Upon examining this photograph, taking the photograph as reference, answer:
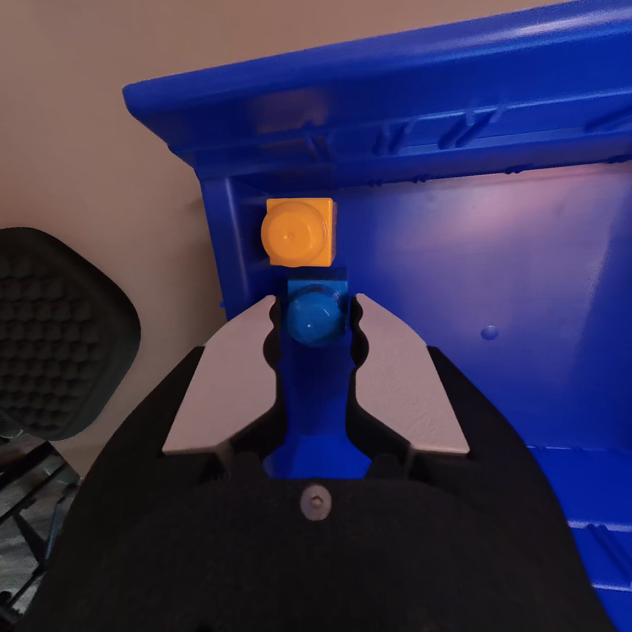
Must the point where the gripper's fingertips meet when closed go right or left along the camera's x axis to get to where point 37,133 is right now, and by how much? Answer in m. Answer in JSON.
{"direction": "left", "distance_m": 0.175}

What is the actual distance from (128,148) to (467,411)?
0.221m

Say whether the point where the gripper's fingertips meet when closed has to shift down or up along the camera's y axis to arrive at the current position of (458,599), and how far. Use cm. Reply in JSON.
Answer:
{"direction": "down", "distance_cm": 5.0}

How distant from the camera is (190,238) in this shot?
177 mm

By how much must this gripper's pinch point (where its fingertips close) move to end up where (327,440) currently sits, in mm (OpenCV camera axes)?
(9, 109, 69)

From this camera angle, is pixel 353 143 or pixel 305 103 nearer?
pixel 305 103

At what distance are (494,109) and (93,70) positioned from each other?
0.684 ft

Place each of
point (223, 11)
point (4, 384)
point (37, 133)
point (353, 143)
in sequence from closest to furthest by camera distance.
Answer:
point (353, 143) → point (223, 11) → point (37, 133) → point (4, 384)

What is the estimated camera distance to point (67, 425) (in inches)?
8.97

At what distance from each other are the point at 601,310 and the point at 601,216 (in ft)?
0.179

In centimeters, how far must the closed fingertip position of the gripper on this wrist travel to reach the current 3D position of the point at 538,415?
17.9

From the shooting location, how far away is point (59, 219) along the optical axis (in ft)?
0.605

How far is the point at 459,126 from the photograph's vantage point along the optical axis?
0.080 metres

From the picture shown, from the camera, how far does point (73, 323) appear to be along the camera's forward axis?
0.189 meters

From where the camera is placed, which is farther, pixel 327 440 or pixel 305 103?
pixel 327 440

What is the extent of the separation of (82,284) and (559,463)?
1.143 feet

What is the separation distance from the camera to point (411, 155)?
10.1cm

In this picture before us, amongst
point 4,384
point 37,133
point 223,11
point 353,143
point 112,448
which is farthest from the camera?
point 4,384

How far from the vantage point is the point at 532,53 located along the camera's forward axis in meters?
0.053

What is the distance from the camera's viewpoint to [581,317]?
6.29 inches

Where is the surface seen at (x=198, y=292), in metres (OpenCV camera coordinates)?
(-0.084, -0.017, 0.190)

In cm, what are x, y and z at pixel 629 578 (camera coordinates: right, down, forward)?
(15.0, 12.6, 12.7)

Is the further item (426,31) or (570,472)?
(570,472)

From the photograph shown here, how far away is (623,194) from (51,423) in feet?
1.396

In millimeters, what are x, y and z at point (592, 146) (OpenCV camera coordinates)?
(111, -68, 106)

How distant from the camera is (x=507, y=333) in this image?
6.67 inches
